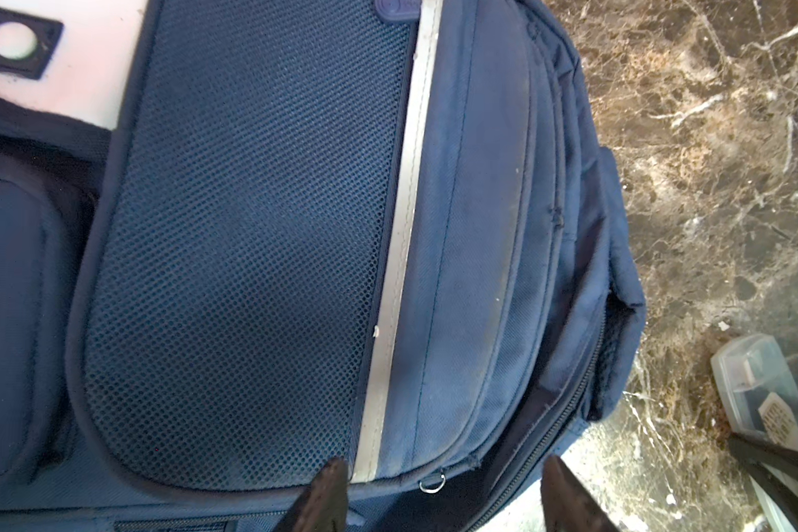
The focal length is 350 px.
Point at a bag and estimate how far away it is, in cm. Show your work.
Location: (353, 282)
Edges: (56, 286), (640, 286)
Size in the image = 640 - 56 = 584 px
Physical size: about 24.7 cm
Distance from the camera = focal length * physical size / size in the image = 350 * 24.7 / 584 = 14.8 cm
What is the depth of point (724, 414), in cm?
23.6
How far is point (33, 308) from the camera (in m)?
0.12
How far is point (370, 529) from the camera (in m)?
0.18
